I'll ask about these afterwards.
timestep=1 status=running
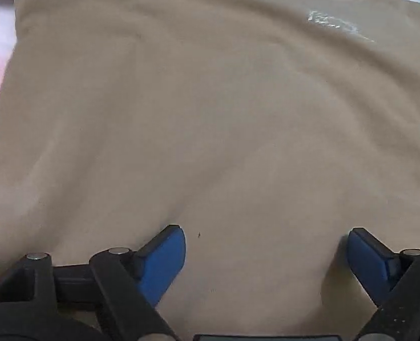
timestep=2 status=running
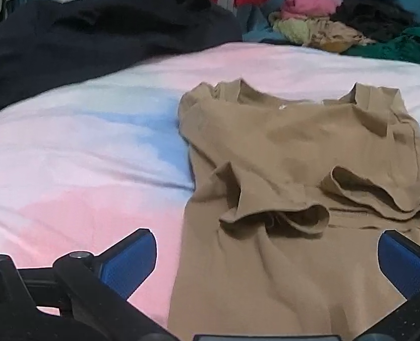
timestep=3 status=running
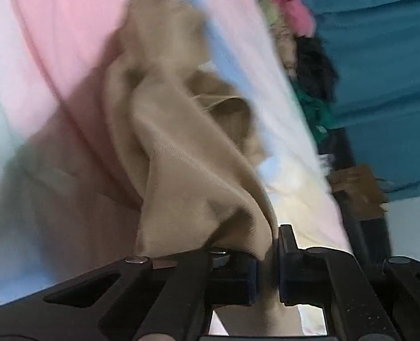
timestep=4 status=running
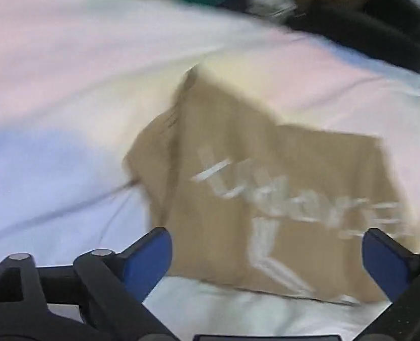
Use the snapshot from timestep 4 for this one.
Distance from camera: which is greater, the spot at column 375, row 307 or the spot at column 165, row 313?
the spot at column 375, row 307
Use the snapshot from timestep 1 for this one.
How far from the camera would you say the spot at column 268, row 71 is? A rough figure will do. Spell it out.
nine inches
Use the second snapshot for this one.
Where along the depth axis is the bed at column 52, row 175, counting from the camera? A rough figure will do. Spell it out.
fourteen inches
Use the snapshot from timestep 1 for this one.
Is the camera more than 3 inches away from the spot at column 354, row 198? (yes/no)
yes
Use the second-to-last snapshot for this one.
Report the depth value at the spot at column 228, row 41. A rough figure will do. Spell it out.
twenty-two inches
